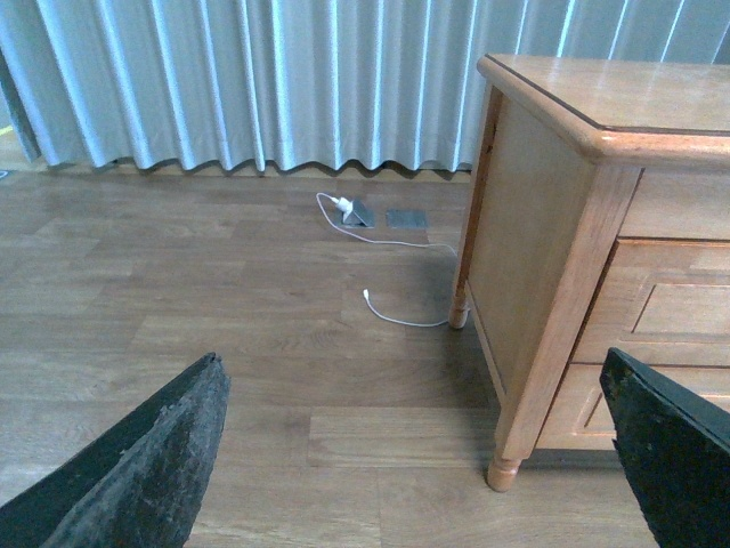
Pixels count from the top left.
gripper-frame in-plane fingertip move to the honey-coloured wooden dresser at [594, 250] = Right by 19.4 cm, down by 11.0 cm.
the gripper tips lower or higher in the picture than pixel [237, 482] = Higher.
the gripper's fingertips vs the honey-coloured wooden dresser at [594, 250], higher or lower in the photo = Lower.
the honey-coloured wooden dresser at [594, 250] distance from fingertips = 35.9 cm.
